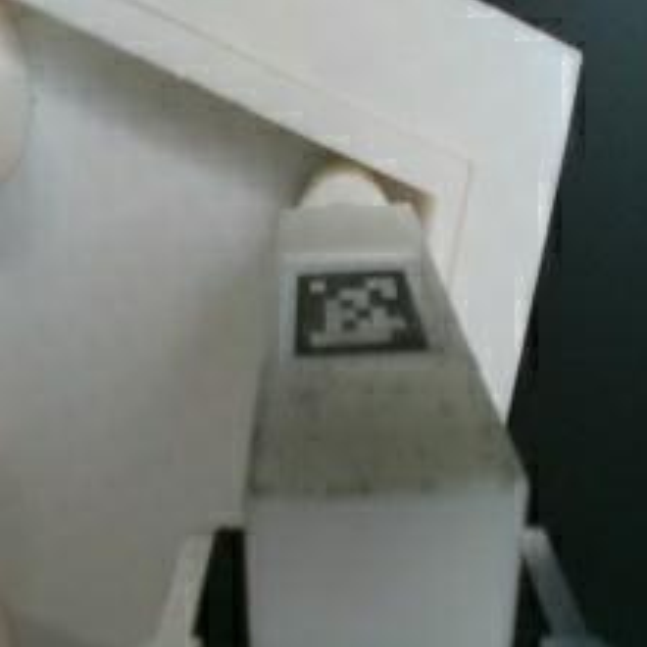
What's the depth to pixel <319, 157>? I need it in inches.
5.6

Which is closer to the camera if you compare pixel <445, 272> and pixel <210, 407>?
pixel <445, 272>

Find the distance between pixel <107, 392> and the camera. I need it in inches.
6.3

Could you work out the distance between pixel <539, 398> and pixel <210, 407>? I need it in inches.
4.3

Distance between pixel <445, 272> and pixel <160, 457> please
I need it in inches.
4.1

How far from pixel <551, 448> is pixel <319, 157>? I need it in inches.
3.7

